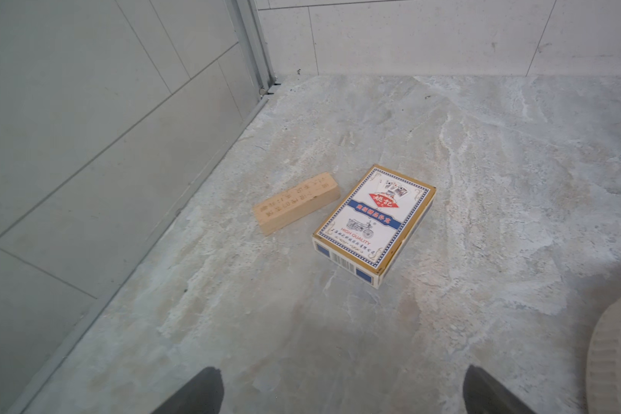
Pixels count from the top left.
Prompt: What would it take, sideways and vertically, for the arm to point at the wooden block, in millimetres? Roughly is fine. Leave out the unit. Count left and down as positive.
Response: 39, -8

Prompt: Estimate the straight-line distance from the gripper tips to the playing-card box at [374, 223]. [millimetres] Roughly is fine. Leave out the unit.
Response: 108

